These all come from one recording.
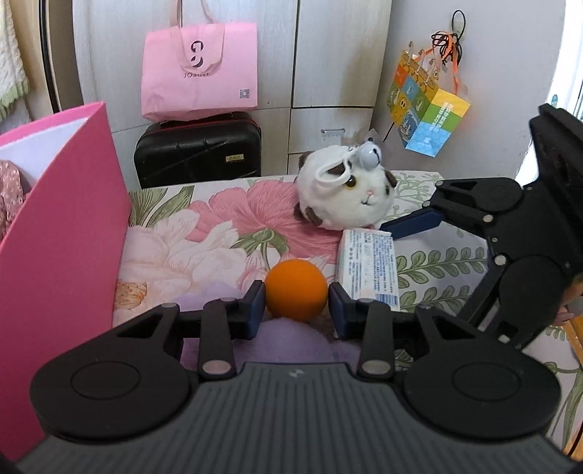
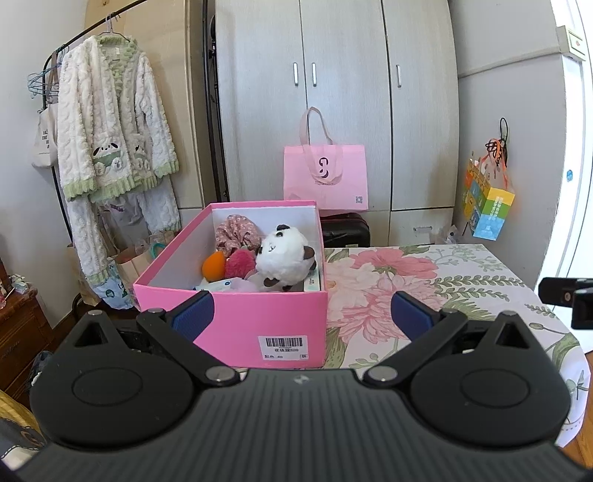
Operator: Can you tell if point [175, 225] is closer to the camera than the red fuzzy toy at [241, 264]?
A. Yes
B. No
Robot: B
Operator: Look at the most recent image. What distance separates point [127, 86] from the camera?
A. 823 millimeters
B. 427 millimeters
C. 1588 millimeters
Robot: A
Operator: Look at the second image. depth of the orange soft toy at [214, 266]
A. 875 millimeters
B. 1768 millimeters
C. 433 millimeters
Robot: C
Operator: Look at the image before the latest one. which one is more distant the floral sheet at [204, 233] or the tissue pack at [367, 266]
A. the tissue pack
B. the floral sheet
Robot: B
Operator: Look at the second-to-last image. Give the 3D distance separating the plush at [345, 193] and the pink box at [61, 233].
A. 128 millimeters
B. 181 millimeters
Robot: B
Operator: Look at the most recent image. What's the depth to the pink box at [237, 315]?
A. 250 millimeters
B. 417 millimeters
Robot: A
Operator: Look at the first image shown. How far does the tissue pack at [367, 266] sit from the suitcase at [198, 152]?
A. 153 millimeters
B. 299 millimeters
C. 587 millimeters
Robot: C
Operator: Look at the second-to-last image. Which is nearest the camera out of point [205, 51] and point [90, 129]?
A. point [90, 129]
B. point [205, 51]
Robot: A
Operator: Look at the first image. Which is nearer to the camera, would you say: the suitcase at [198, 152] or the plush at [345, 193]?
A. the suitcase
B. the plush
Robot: B
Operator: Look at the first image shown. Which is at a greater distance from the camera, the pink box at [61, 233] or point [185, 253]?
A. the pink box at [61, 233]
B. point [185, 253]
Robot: B
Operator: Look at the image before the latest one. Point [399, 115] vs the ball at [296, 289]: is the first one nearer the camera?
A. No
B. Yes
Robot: A
